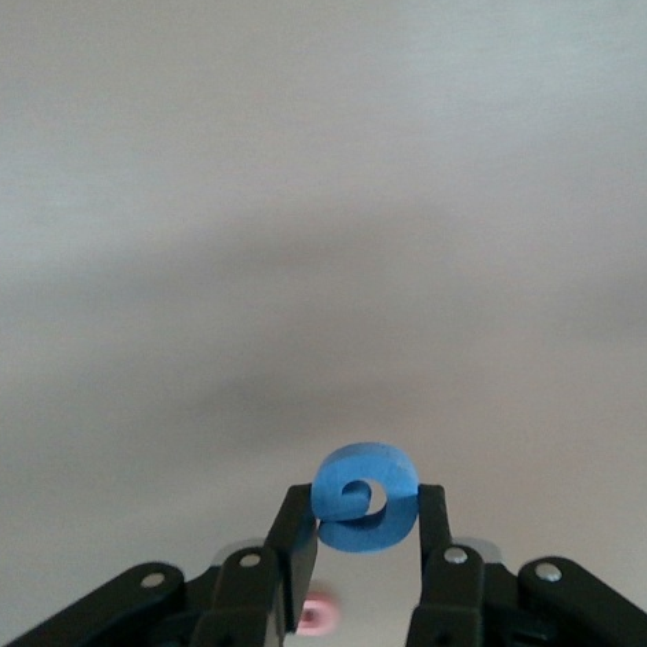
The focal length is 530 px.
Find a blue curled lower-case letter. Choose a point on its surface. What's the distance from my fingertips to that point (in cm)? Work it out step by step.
Where the fingertips would meet: pixel (365, 513), depth ≈ 16.4 cm
Blue curled lower-case letter: pixel (339, 489), depth ≈ 14.7 cm
Forward = object depth - fingertip depth = 14.7 - 16.4 = -1.7 cm
Right of the fingertips ≈ -0.6 cm
Down from the fingertips ≈ -1.2 cm
Straight-line distance = sqrt(forward^2 + right^2 + down^2) = sqrt((-1.7)^2 + (-0.6)^2 + (-1.2)^2) = 2.2 cm
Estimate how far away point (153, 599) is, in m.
0.102
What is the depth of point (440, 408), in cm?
32.9
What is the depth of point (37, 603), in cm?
36.9
